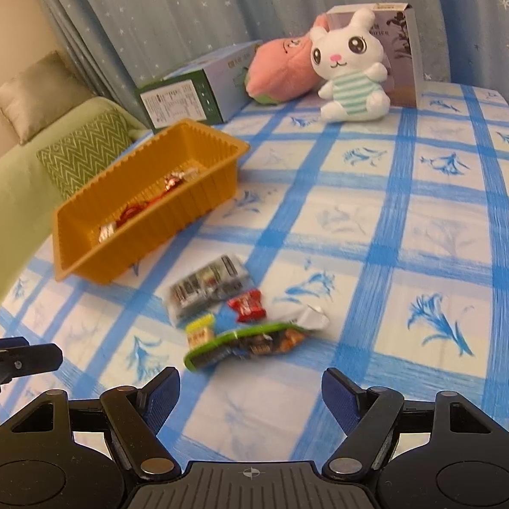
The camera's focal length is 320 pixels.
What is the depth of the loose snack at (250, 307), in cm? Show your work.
Real size ≈ 2.4 cm
Endpoints: (235, 315), (261, 302)
Size in pixels = sqrt((261 - 235)^2 + (315 - 302)^2) = 29 px
Depth = focal length * real size / size in pixels = 320 * 2.4 / 29 = 26.5 cm
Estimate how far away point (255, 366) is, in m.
0.25
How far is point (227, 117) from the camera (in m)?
0.57
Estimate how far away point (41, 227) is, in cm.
121.6
